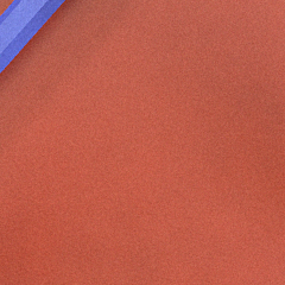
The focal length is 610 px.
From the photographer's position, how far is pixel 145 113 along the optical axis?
0.133 m

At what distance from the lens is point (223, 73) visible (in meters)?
0.132

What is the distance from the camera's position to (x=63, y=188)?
0.135m

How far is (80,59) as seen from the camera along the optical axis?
132 millimetres

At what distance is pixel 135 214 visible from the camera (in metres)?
0.136

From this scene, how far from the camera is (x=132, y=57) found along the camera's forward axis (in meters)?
0.132

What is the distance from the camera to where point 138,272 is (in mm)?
137

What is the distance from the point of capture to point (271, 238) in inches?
5.35

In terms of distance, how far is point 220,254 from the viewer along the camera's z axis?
0.136 m
